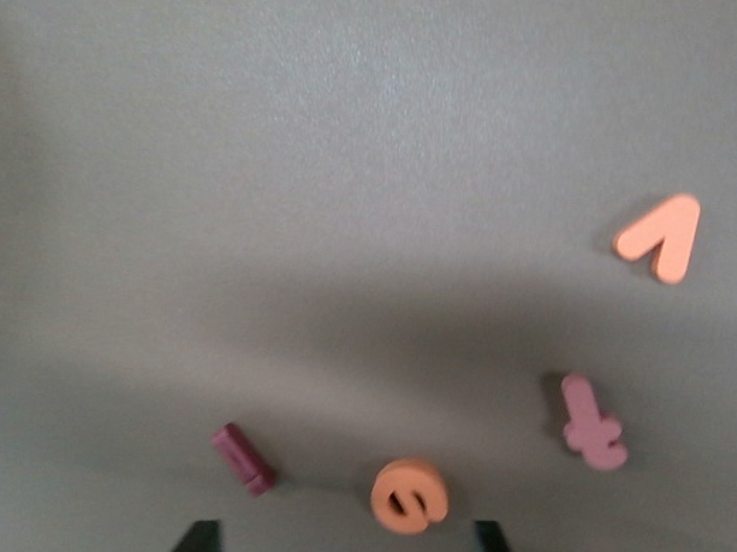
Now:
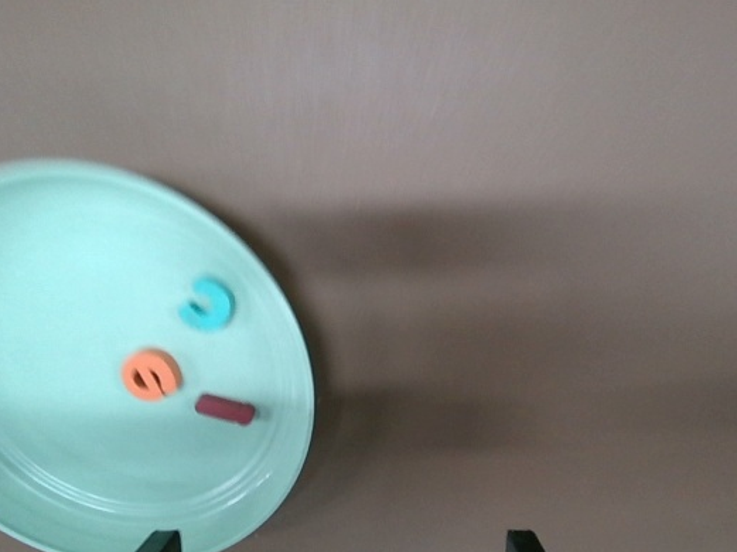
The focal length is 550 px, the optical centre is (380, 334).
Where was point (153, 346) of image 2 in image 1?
out of view
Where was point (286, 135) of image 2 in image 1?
out of view
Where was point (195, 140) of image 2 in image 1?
out of view
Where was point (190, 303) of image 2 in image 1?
out of view
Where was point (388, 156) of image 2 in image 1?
out of view
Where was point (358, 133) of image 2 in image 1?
out of view
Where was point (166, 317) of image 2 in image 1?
out of view
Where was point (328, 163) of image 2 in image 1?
out of view
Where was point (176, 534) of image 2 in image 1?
on the gripper
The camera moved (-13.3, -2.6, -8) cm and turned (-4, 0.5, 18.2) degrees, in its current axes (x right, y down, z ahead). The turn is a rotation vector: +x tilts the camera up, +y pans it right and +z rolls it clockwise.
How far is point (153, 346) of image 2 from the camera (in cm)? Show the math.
Same point in image 1: out of view, so can't triangulate
Depth by eye ≈ 26.0 cm
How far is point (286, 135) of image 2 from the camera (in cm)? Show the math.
Same point in image 1: out of view, so can't triangulate
Depth by eye ≈ 23.5 cm
